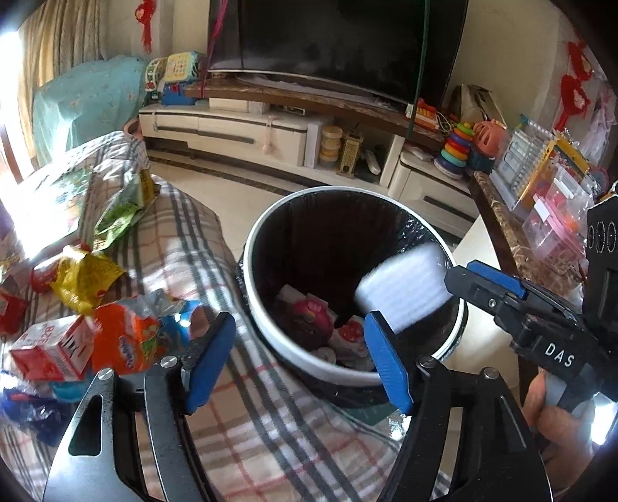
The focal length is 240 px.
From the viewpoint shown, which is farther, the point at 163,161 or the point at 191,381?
the point at 163,161

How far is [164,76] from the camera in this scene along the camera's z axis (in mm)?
981

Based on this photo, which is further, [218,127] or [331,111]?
[218,127]

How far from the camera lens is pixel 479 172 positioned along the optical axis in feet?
1.823

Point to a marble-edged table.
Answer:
[502,224]

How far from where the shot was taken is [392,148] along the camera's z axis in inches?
34.89

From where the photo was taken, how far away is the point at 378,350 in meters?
0.094

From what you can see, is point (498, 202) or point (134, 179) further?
point (498, 202)

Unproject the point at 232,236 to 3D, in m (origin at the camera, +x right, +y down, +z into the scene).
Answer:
(-0.257, -0.068, 0.917)

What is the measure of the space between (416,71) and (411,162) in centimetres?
42.0

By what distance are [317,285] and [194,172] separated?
1139mm

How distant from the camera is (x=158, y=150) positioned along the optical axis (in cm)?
129.4

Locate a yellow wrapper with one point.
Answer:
(83,278)

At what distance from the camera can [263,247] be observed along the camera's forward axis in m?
0.212

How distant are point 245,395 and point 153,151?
1675 mm

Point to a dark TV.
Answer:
(340, 39)

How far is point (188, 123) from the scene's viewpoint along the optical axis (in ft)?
3.471

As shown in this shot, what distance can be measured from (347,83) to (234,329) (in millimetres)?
1134

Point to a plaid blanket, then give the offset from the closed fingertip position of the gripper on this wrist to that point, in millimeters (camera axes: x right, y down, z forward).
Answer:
(201, 247), offset (-94, -41, 91)

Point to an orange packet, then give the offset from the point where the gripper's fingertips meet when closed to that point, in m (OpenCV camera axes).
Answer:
(128, 340), offset (-0.110, 0.022, -0.011)

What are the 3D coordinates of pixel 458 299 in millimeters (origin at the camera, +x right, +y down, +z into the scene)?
(145, 41, 176)

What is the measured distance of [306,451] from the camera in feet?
0.370

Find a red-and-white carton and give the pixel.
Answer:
[54, 351]
